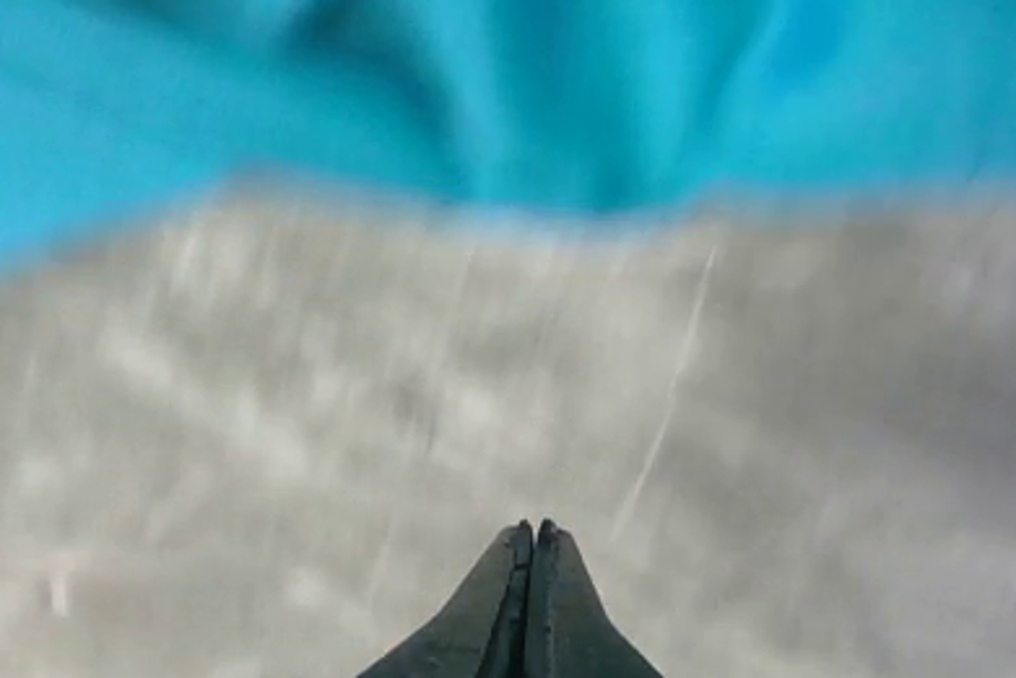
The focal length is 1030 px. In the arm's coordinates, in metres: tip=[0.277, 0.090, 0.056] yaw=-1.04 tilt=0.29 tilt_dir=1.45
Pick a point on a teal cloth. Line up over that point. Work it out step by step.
Teal cloth: at (16, 27)
Where the gripper would land: (597, 380)
Offset right in the image ≈ -0.070 m
Offset up in the image ≈ 0.067 m
Image right, in the arm's axes = (cos(yaw), sin(yaw)) = (cos(-1.04), sin(-1.04)) = (0.506, -0.862)
Image up, in the arm's axes = (-sin(yaw), cos(yaw)) = (0.862, 0.506)
Move = offset right × image right + offset up × image up = -0.070 × (0.506, -0.862) + 0.067 × (0.862, 0.506) = (0.022, 0.094) m
Goal = tip + move = (0.277, 0.090) + (0.022, 0.094) = (0.299, 0.184) m
Distance to move = √(0.022² + 0.094²) = 0.097 m
Already lined up (within 0.02 m)? 0.097 ≥ 0.02, so no
